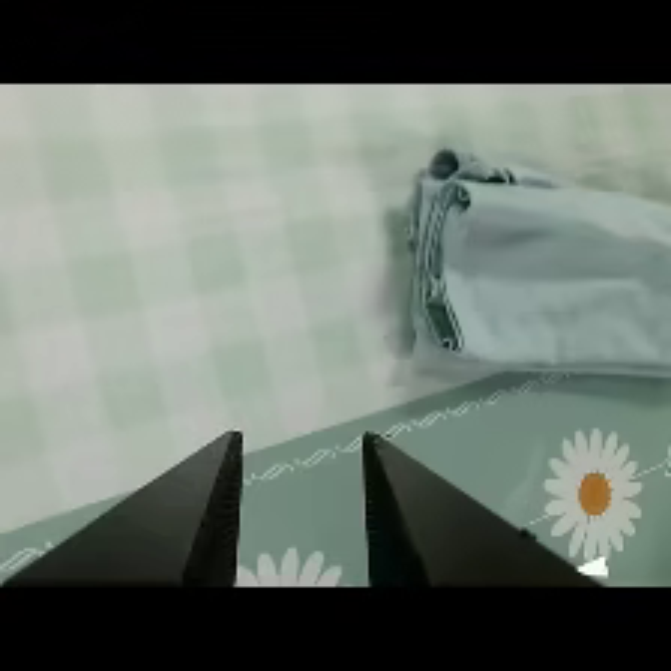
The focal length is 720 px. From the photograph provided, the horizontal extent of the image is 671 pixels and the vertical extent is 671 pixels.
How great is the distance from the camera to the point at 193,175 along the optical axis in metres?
0.493

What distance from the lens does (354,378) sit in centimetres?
54.0

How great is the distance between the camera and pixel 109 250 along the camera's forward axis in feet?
1.525

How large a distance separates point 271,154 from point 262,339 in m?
0.135

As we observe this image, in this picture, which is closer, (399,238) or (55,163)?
(55,163)

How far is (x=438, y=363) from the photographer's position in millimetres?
574

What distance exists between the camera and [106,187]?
1.532 ft

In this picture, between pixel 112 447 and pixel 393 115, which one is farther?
pixel 393 115

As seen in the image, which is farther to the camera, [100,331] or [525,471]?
[525,471]

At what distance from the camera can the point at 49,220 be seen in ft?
1.476

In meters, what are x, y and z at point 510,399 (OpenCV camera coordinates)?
(0.166, 0.045, 0.604)

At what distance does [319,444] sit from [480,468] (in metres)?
0.149

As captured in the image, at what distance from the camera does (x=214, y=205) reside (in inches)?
19.62

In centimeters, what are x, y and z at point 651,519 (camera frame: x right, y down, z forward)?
(31.5, 16.1, 66.8)

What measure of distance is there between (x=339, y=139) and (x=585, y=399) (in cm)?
31.8

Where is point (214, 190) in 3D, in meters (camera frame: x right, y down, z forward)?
(-0.068, -0.109, 0.499)

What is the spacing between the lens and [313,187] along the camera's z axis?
1.751ft

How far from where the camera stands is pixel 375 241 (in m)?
0.554

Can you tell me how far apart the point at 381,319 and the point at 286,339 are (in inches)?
3.24

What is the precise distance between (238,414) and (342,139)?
0.736 ft

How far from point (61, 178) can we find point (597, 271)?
465 millimetres
